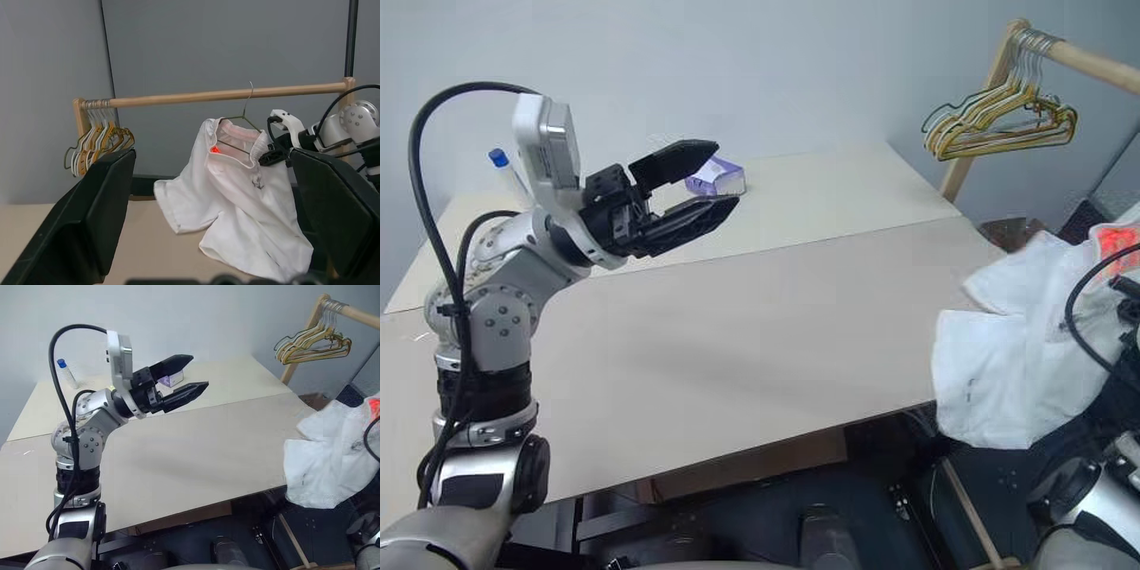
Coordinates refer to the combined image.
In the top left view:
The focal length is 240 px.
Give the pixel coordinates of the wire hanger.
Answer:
[245, 117]

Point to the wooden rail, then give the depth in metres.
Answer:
(196,95), 0.647 metres

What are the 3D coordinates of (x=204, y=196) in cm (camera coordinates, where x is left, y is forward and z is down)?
(-3.8, 57.2, 13.2)

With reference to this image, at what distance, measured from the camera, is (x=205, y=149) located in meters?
0.574

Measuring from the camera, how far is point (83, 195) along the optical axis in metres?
0.066

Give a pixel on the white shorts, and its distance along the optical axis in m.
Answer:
(238, 202), 0.523 m

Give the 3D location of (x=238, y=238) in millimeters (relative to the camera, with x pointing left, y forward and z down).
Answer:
(-102, 482, 198)

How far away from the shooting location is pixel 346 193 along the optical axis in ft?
0.219

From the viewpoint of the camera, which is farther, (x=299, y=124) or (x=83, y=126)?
(x=83, y=126)

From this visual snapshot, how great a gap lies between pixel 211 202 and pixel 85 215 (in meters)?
0.526

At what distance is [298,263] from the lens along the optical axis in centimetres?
43.4

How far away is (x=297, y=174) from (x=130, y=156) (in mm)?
71

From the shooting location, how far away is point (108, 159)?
0.271ft

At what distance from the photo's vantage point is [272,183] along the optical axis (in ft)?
1.624

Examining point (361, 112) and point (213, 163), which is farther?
point (213, 163)

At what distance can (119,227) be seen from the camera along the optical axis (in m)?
0.083

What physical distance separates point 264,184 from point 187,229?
0.205 metres

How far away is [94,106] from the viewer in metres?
0.677

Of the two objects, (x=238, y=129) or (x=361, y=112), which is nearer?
(x=361, y=112)

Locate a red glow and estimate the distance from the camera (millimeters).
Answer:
(213, 149), 550 millimeters

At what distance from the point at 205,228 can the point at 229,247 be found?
0.090 metres
